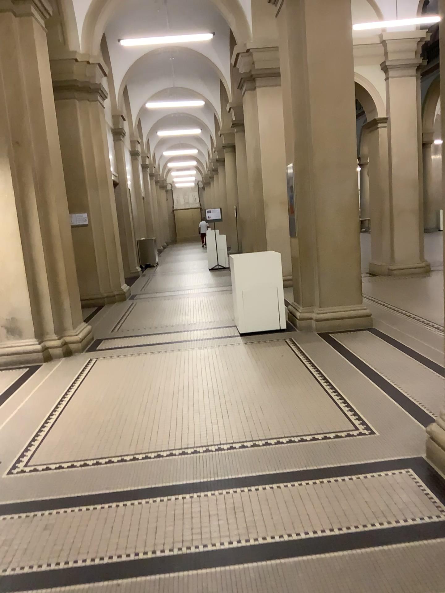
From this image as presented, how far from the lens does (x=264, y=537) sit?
229 centimetres

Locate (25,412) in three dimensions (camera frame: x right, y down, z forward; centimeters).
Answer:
(-166, 99, 413)

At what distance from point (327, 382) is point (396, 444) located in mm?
1208

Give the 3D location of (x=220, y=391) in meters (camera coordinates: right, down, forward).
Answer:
(-0.03, 0.84, 4.26)

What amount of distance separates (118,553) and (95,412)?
1.84 meters

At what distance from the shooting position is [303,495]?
260cm

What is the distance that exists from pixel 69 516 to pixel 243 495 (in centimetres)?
93

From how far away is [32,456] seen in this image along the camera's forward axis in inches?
131

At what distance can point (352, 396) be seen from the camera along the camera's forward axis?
3.89 meters

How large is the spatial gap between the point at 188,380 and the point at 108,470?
1642mm

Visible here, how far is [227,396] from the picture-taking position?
13.6ft

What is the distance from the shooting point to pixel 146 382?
4.66 meters

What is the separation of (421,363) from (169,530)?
293cm

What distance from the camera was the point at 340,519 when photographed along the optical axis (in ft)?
7.79

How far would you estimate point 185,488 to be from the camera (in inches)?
109

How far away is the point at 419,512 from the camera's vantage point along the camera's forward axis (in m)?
2.37

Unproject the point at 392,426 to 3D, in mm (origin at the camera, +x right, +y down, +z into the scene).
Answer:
(1130, 883, 3314)
